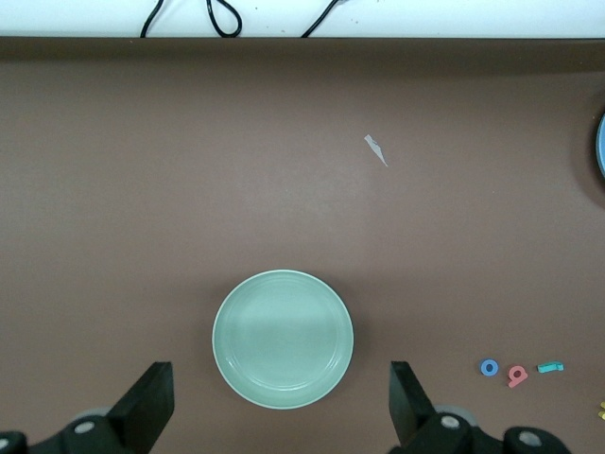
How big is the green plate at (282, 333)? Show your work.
Real span ≈ 19.9 cm
Edges: (213, 340), (353, 340)
Apparent span = 353 - 213 = 140 px
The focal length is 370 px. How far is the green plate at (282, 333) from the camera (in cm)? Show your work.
Depth = focal length × real span / apparent span = 370 × 19.9 / 140 = 52.6 cm
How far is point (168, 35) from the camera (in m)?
0.542
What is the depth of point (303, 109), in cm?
54.2
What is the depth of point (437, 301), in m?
0.542
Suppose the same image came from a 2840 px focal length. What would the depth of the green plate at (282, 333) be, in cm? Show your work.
Depth = focal length × real span / apparent span = 2840 × 19.9 / 140 = 403.7 cm
